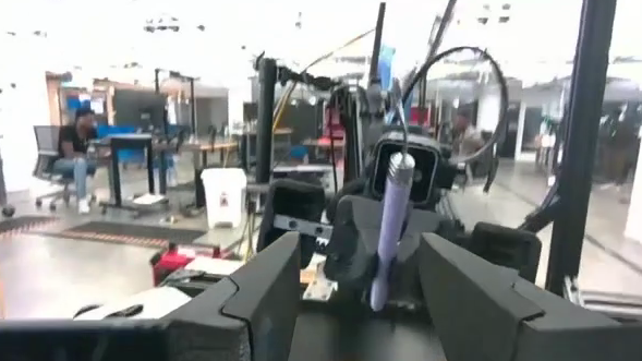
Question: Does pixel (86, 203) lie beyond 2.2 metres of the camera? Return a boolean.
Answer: true

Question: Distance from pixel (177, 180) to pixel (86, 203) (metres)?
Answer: ~1.10 metres

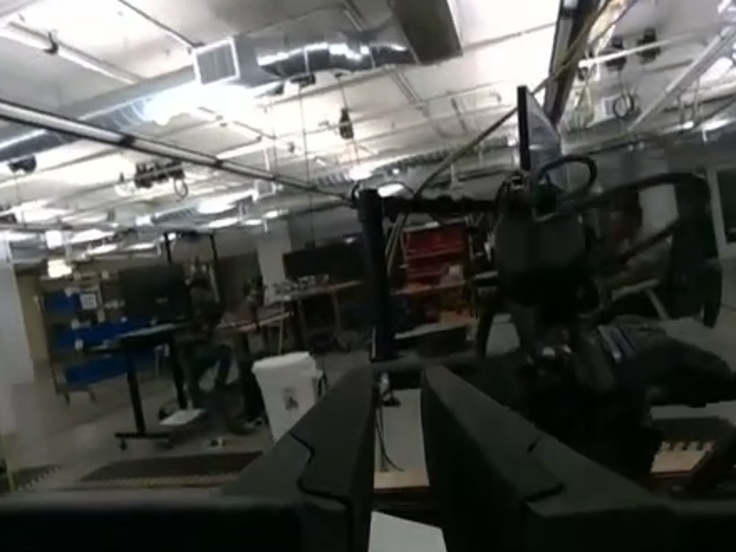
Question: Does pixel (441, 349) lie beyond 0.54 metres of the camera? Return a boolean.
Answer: true

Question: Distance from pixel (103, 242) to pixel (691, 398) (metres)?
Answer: ~6.00 metres

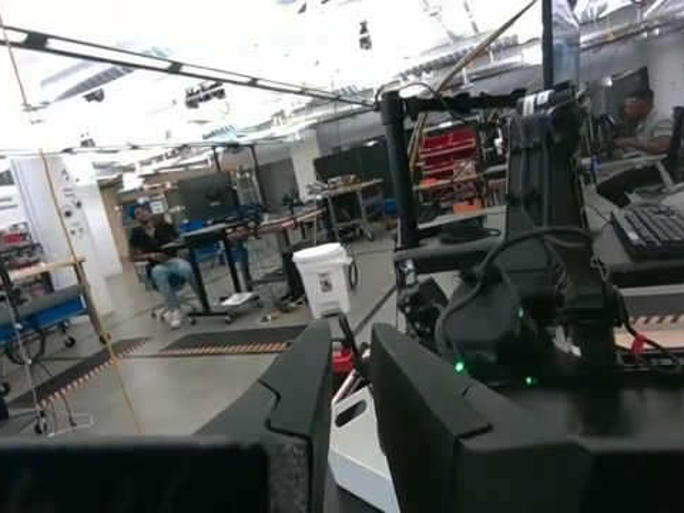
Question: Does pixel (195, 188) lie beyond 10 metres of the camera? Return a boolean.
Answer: false

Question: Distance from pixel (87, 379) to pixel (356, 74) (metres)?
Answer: ~4.38 metres

